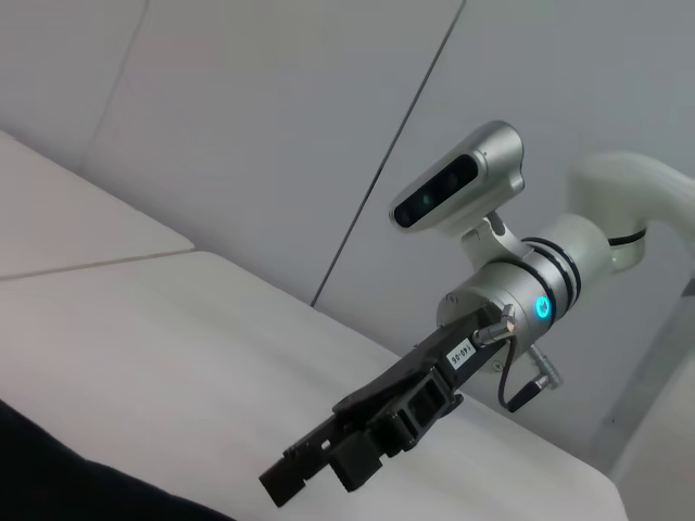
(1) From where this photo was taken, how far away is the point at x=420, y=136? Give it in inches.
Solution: The depth is 31.7 in.
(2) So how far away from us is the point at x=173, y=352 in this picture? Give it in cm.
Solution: I'd estimate 54.7 cm.
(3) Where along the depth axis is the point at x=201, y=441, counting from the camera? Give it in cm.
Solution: It's roughly 44.5 cm from the lens.
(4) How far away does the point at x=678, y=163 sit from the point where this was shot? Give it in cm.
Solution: Looks like 74.7 cm.
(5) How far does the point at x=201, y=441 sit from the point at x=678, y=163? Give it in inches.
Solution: 23.8 in or so.
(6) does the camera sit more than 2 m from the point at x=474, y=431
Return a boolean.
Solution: False
